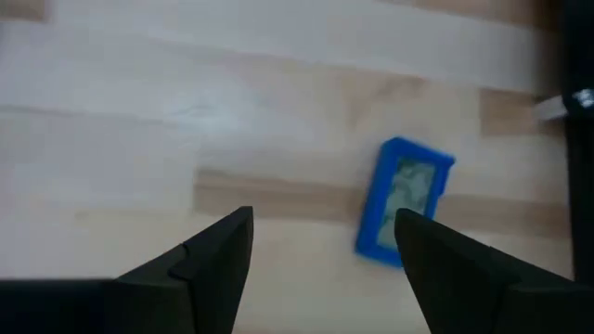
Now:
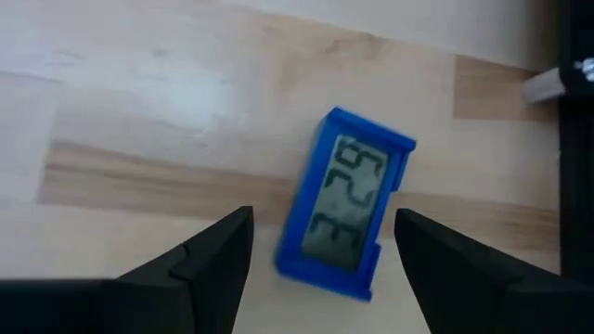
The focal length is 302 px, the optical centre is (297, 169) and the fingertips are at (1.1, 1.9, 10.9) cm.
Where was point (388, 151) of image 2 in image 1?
[434, 167]
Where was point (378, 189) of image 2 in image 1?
[428, 194]
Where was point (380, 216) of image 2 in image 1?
[431, 214]
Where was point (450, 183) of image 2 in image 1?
[481, 186]
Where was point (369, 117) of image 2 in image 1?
[419, 140]
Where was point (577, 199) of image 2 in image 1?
[583, 196]
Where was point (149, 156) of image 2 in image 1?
[265, 176]
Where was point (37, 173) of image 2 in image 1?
[190, 191]
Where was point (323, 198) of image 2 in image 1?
[390, 202]
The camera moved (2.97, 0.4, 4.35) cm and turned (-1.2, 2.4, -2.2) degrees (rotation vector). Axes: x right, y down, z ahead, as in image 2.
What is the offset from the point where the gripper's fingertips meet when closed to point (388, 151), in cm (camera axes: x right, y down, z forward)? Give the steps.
In image 1: (434, 167)
Lens distortion: small
With the camera's turn undone = (434, 167) rotated by (1.2, -2.4, 2.2) degrees = (419, 166)
Shift in x = 419 − 388 = 31 px
Pixels from centre = 419 − 297 = 122 px
Depth = (focal length × move right − pixels from centre × move ahead) ÷ shift = (302 × 2.97 − 122 × 4.35) ÷ 31 = (896.94 − 530.7) ÷ 31 = 366.24 ÷ 31 = 11.8 cm
Right of the camera = (x − centre x) × depth ÷ focal length = (388 − 297) × 11.8 ÷ 302 = 3.6 cm
Down from the camera = (y − centre y) × depth ÷ focal length = (151 − 169) × 11.8 ÷ 302 = -0.7 cm
From the fingertips = (right, down, depth) − fingertips = (3.6, -0.7, 11.8) − (1.1, 1.9, 10.9) = (2.5, -2.6, 0.9) cm
Between the fingers? no
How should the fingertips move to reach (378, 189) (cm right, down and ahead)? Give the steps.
In image 1: (428, 194)
Lens distortion: small
With the camera's turn undone = (428, 194) rotated by (1.2, -2.4, 2.2) degrees = (412, 192)
Shift in x = 412 − 378 = 34 px
Pixels from centre = 412 − 297 = 115 px
Depth = (focal length × move right − pixels from centre × move ahead) ÷ shift = (302 × 2.97 − 115 × 4.35) ÷ 34 = (896.94 − 500.25) ÷ 34 = 396.69 ÷ 34 = 11.7 cm
Right of the camera = (x − centre x) × depth ÷ focal length = (378 − 297) × 11.7 ÷ 302 = 3.1 cm
Down from the camera = (y − centre y) × depth ÷ focal length = (189 − 169) × 11.7 ÷ 302 = 0.8 cm
From the fingertips = (right, down, depth) − fingertips = (3.1, 0.8, 11.7) − (1.1, 1.9, 10.9) = (2.0, -1.1, 0.8) cm
Between the fingers? maybe
